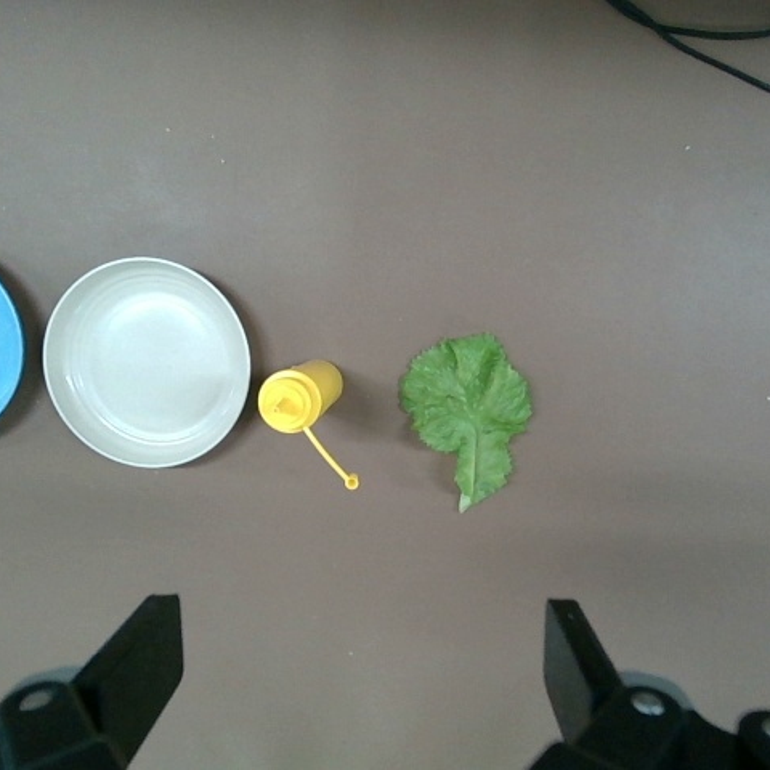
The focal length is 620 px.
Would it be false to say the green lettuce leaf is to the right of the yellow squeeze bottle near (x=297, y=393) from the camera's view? no
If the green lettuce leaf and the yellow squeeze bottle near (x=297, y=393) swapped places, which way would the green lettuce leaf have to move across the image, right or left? left
